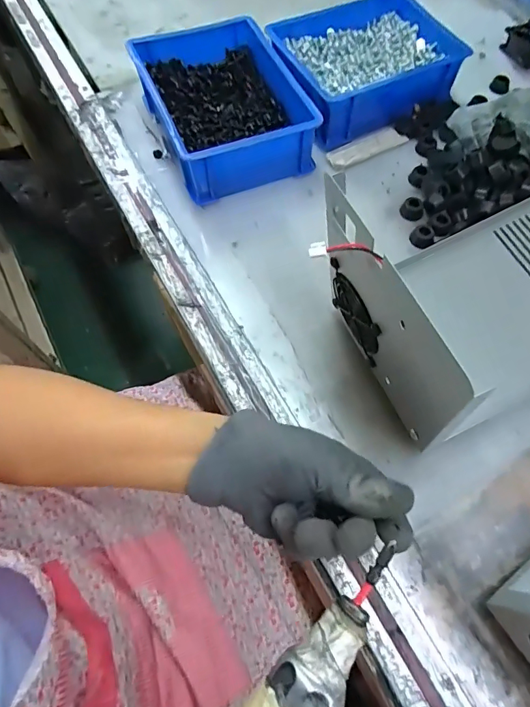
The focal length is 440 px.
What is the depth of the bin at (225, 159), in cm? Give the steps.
Opposite edges: (203, 26), (262, 186)
Actual size ~ 18.4 cm
Size in the image = sqrt((262 - 203)**2 + (186 - 26)**2) = 171 px
Depth = focal length * actual size / size in the image = 440 * 18.4 / 171 = 47.3 cm
